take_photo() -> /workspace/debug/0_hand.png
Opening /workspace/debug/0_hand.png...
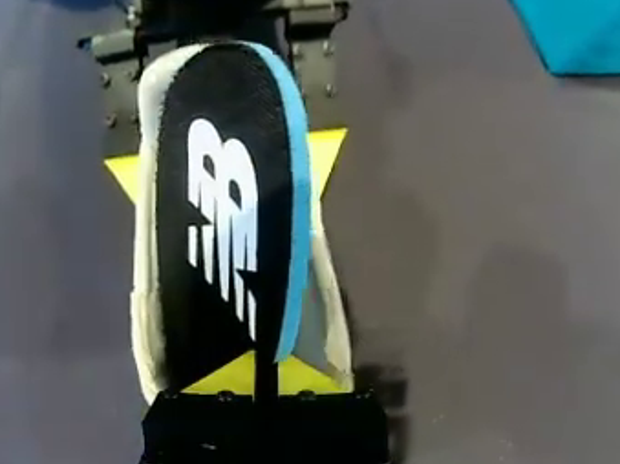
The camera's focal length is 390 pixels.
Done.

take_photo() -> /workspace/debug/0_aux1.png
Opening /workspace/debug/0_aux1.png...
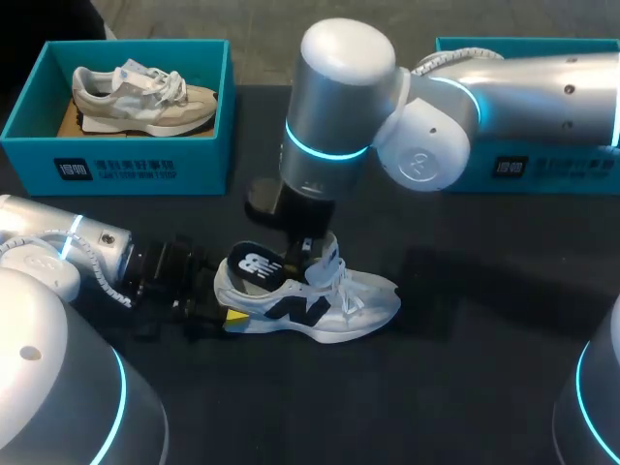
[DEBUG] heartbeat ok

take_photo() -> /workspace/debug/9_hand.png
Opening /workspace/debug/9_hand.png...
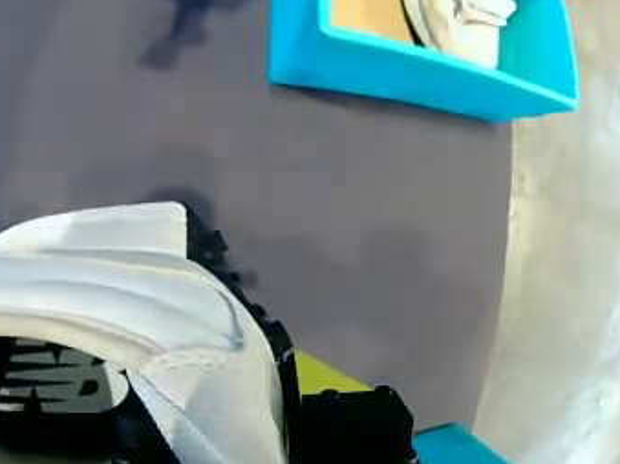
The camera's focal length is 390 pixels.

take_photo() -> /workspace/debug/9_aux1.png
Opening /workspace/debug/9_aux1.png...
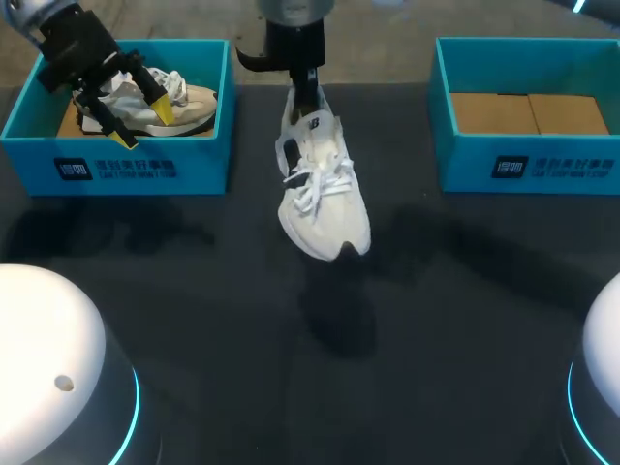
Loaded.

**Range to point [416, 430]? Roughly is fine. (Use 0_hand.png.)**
Approx. 208mm

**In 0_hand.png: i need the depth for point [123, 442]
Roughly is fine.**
Approx. 195mm

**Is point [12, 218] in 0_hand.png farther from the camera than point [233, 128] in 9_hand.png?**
No

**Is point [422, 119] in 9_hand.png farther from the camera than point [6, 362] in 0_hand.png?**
Yes

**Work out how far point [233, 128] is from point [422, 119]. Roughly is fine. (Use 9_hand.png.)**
Approx. 214mm

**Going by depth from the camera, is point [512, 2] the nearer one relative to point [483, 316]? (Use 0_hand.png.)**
No

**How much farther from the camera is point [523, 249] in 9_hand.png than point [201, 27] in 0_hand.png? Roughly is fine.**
1425mm

